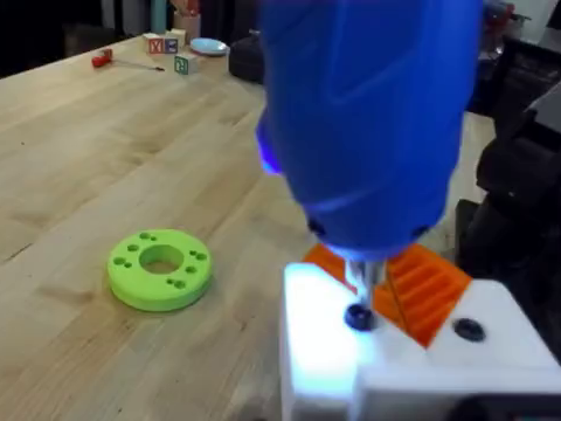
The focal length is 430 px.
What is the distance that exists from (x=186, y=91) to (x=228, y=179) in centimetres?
28.2

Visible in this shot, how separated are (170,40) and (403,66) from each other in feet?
2.912

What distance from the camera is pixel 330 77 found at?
0.084 meters

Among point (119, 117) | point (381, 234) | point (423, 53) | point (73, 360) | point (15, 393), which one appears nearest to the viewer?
point (423, 53)

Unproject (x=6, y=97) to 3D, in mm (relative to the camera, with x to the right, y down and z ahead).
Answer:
(-401, -165, 609)

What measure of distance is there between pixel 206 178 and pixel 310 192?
0.436m

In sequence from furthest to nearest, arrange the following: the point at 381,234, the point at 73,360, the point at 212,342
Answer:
the point at 212,342 > the point at 73,360 > the point at 381,234

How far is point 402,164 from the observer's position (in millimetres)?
89

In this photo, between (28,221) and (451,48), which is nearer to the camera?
(451,48)

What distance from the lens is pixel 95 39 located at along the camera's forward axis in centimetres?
218.6

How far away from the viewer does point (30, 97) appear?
24.46 inches

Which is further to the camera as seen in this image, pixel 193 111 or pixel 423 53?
pixel 193 111

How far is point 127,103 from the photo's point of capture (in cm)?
65.7

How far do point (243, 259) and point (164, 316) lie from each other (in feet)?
0.334

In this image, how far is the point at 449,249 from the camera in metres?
0.493

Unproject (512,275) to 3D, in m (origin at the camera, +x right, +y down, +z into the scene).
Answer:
(0.240, 0.067, 0.451)

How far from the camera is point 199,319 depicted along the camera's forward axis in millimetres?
347

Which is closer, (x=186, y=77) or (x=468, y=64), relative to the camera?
(x=468, y=64)

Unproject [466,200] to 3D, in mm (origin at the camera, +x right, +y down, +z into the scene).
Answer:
(244, -13, 569)

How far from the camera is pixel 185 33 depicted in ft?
3.126

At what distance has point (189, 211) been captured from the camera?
0.463 meters

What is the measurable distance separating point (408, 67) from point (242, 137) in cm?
56.2

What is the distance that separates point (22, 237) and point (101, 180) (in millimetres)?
117
